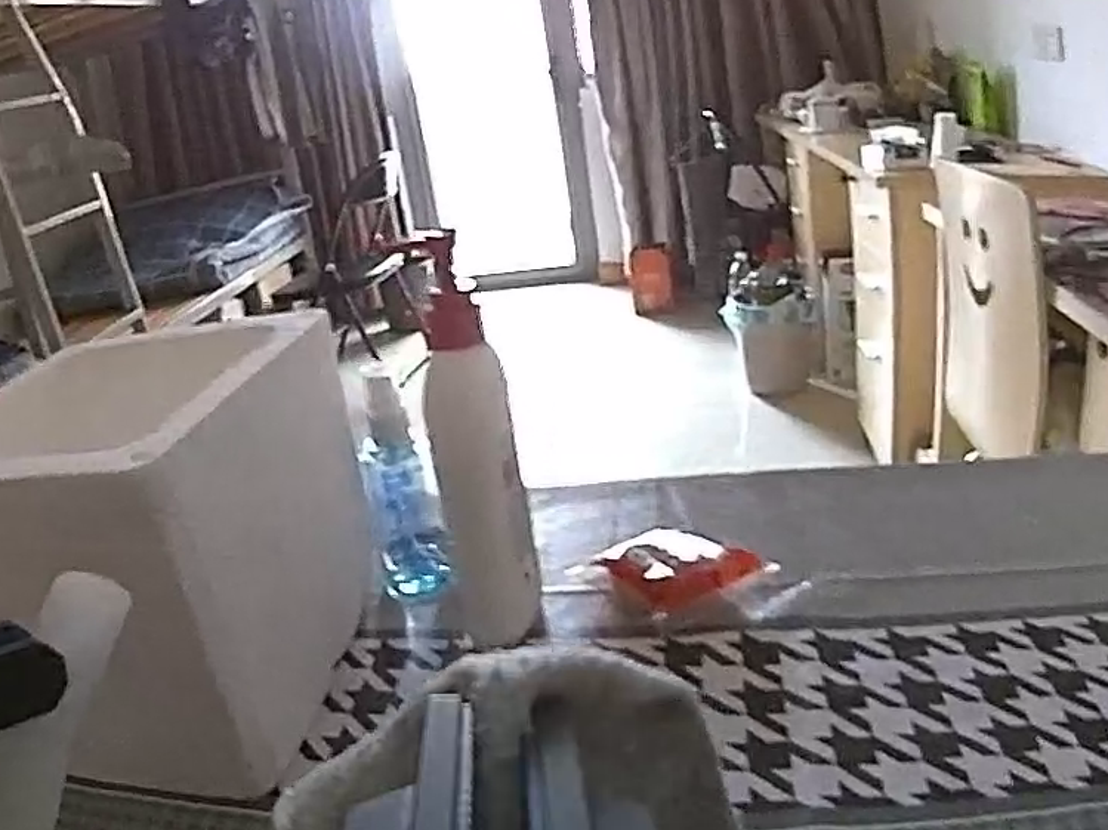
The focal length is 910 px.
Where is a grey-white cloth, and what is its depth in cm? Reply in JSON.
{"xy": [644, 741], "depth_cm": 11.9}
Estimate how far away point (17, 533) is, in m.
0.317
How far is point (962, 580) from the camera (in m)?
0.422
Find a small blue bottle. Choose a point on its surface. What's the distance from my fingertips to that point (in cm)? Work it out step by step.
Where the fingertips would meet: pixel (501, 743), depth ≈ 12.9 cm
Small blue bottle: pixel (406, 521), depth ≈ 47.6 cm
Ahead = object depth − fingertip depth = 47.6 − 12.9 = 34.7 cm
Right of the fingertips ≈ -4.7 cm
Down from the fingertips ≈ -2.1 cm
Distance = √(ahead² + right² + down²) = √(34.7² + (-4.7)² + (-2.1)²) = 35.1 cm
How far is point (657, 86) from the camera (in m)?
3.383
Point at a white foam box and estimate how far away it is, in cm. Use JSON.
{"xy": [184, 468], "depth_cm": 31.3}
